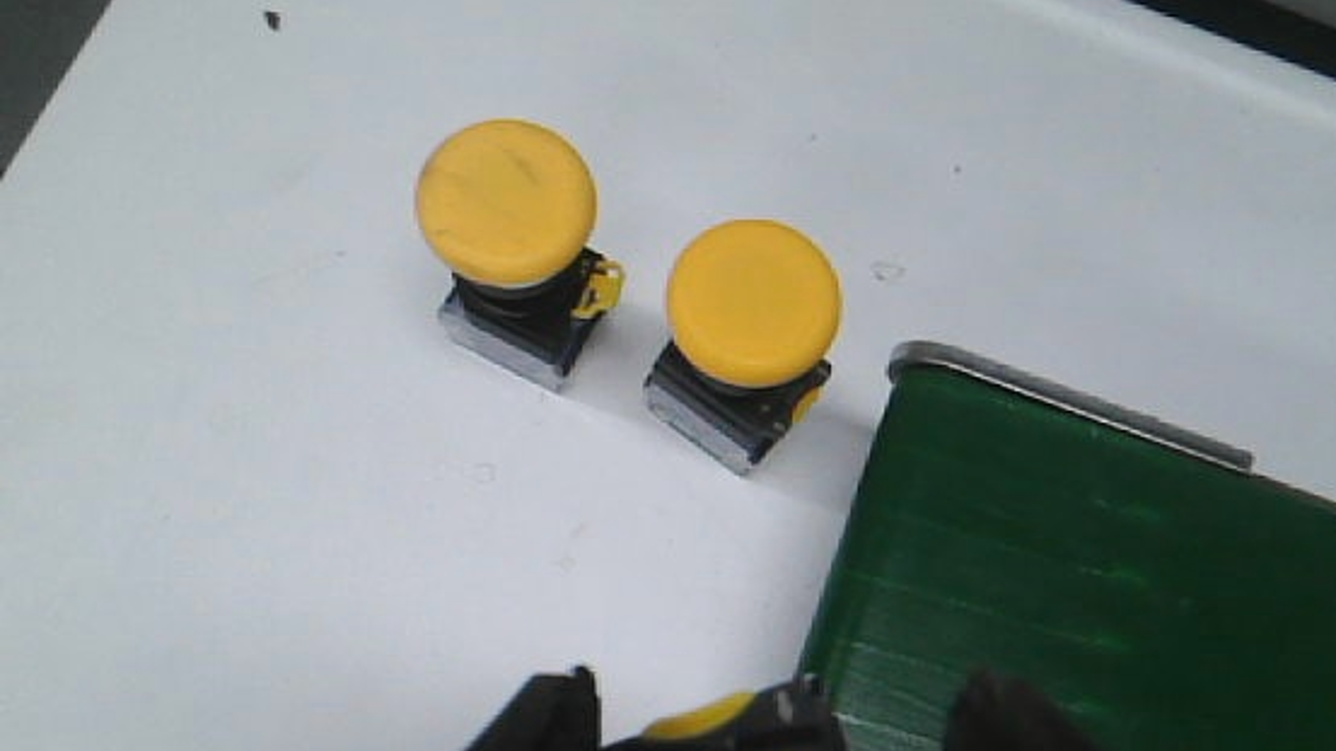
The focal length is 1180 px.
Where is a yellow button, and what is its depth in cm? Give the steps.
Pixel: (754, 295)
Endpoints: (668, 304), (839, 304)
Span in pixels = 839 − 668 = 171 px
Physical span ≈ 3.7 cm
Depth = focal length × physical span / span in pixels = 1180 × 3.7 / 171 = 25.5 cm
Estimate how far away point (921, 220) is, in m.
0.348
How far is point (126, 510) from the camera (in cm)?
30.0
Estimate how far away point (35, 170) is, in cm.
32.0
